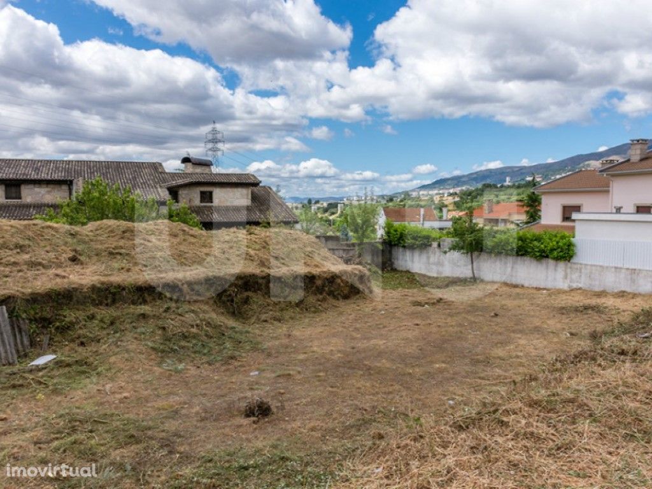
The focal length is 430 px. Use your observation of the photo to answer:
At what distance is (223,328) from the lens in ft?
22.3

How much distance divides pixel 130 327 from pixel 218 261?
2.62m

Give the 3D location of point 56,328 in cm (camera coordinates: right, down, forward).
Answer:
(-366, 114, 580)

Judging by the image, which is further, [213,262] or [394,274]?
[394,274]

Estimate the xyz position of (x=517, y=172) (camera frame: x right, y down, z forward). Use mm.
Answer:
(22759, -8568, 50656)

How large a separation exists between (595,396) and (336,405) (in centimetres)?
224

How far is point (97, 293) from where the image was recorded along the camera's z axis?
634 cm

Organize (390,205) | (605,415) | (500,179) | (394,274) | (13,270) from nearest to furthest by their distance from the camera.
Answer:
(605,415) → (13,270) → (394,274) → (390,205) → (500,179)

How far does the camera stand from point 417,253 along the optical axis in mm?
15734

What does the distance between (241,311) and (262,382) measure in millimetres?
3069

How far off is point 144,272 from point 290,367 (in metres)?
3.31

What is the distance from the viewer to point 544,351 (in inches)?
237

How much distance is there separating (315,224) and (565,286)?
975 cm

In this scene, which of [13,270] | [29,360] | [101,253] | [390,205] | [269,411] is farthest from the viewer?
[390,205]

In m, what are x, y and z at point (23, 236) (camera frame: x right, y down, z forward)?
(-5.23, -0.14, 7.38)

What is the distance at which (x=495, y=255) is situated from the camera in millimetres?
13133

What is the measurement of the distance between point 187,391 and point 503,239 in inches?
420

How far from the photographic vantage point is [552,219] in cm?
1875

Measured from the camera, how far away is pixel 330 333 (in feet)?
23.6

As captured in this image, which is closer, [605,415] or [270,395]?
[605,415]

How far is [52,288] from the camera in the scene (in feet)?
19.6

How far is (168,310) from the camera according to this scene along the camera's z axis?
6629 millimetres

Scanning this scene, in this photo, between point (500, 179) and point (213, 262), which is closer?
point (213, 262)
